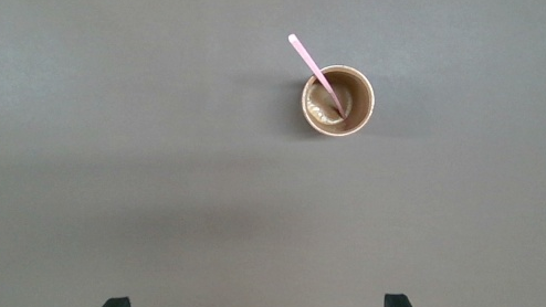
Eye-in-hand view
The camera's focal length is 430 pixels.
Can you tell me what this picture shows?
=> A brown cup with a pale pink stick-like utensil in it sits on a plain grey surface, with two dark gripper tips just visible at the bottom edge.
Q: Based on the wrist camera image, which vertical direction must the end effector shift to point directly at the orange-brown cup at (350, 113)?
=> up
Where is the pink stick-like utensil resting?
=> It is resting inside the brown cup, with one end sticking out over the rim.
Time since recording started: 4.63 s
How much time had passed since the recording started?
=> 4.63 s had passed since the recording started.
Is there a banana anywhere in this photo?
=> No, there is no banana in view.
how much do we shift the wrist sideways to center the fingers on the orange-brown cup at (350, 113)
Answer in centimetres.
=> right by 10
